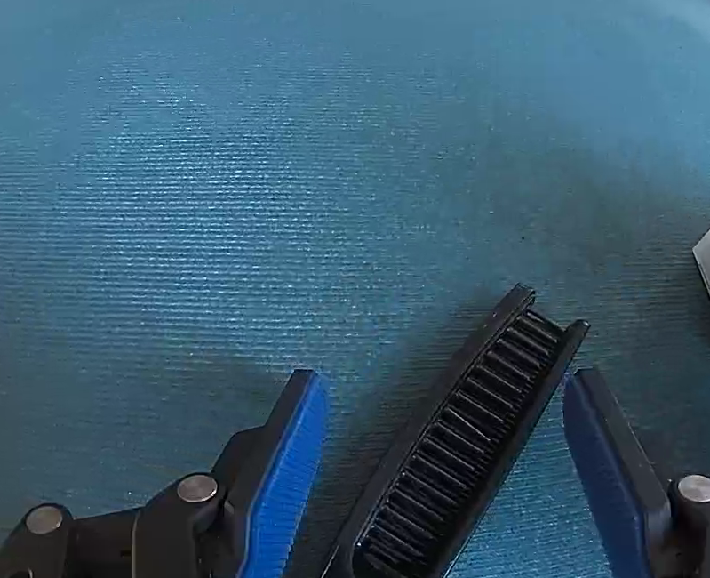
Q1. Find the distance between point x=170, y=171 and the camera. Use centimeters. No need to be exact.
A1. 18 centimeters

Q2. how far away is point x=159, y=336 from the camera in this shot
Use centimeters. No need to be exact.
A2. 15 centimeters

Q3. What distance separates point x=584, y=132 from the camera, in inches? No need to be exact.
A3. 8 inches

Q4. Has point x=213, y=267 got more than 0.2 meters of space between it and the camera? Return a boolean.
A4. false

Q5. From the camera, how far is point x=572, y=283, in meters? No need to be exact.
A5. 0.16 meters

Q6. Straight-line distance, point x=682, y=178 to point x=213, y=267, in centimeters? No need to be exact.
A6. 18 centimeters

